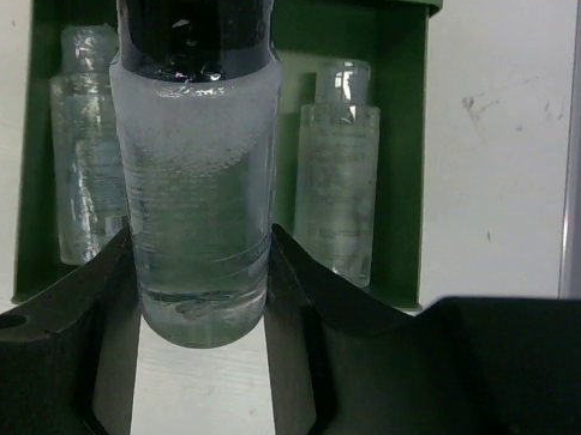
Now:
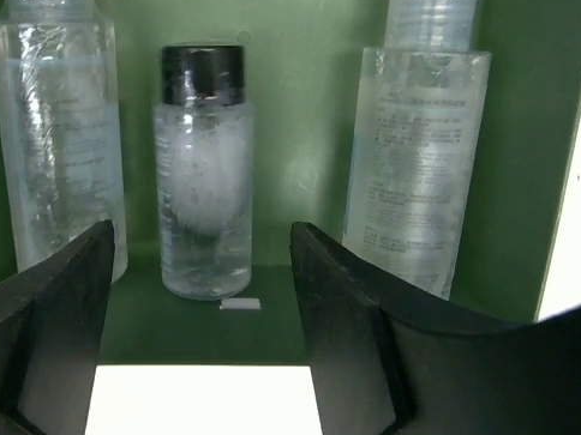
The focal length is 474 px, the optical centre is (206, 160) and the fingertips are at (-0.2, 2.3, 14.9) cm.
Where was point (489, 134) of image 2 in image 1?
[385, 170]
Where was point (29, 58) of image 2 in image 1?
[74, 98]
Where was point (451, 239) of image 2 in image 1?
[365, 227]
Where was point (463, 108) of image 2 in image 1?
[365, 139]
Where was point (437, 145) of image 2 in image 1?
[350, 162]
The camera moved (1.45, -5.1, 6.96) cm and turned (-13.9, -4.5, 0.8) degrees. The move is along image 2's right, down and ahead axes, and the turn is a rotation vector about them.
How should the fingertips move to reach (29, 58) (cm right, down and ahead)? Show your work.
Same point in image 1: (74, 98)
Lens distortion: small
With the camera's turn undone = (74, 98) rotated by (13.9, 4.5, -0.8) degrees = (105, -21)
Parallax in y = -21 - 58 = -79 px
Pixels from centre = -21 - 160 = -181 px
Depth = (focal length · move down - pixels from centre · move ahead) / parallax = (474 · (-5.1) - (-181) · 6.96) / (-79) = (-2417.4 - (-1259.76)) / (-79) = -1157.64 / (-79) = 14.7 cm
Right of the camera = (x - centre x) · depth / focal length = (29 - 206) · 14.7 / 474 = -5.5 cm
Down from the camera = (y - centre y) · depth / focal length = (58 - 160) · 14.7 / 474 = -3.2 cm
Offset = (right, down, depth) - fingertips = (-5.5, -3.2, 14.7) - (-0.2, 2.3, 14.9) = (-5.3, -5.5, -0.2) cm
Between the fingers? no
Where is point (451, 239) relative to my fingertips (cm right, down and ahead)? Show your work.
Same point in image 1: (365, 227)
Lens distortion: small
With the camera's turn undone = (365, 227) rotated by (13.9, 4.5, -0.8) degrees = (407, 109)
Parallax in y = 109 - 239 = -130 px
Pixels from centre = 109 - 160 = -51 px
Depth = (focal length · move down - pixels from centre · move ahead) / parallax = (474 · (-5.1) - (-51) · 6.96) / (-130) = (-2417.4 - (-354.96)) / (-130) = -2062.44 / (-130) = 15.9 cm
Right of the camera ≈ 8.4 cm
Down from the camera ≈ 2.7 cm
Offset = (right, down, depth) - fingertips = (8.4, 2.7, 15.9) - (-0.2, 2.3, 14.9) = (8.6, 0.4, 1.0) cm
Between the fingers? no
